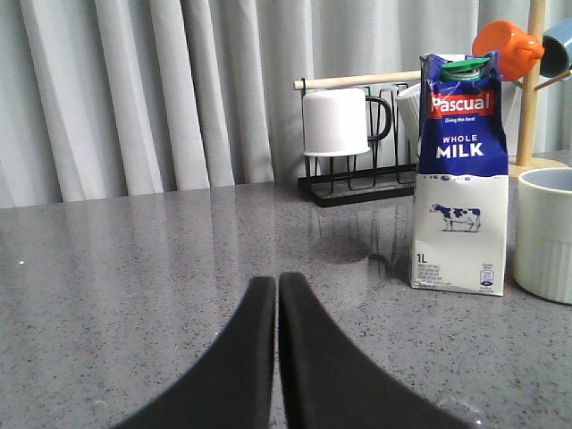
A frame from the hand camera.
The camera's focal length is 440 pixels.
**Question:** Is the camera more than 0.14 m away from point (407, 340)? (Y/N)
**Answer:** Y

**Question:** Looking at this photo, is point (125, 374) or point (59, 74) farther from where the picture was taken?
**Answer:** point (59, 74)

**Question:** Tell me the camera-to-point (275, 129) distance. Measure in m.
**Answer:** about 0.802 m

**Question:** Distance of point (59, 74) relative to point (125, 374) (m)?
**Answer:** about 0.549 m

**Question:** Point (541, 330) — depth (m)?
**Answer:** about 0.331 m

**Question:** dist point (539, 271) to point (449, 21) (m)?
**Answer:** about 0.559 m

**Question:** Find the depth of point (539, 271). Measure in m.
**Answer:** about 0.367 m

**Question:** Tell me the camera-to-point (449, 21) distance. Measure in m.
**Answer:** about 0.779 m

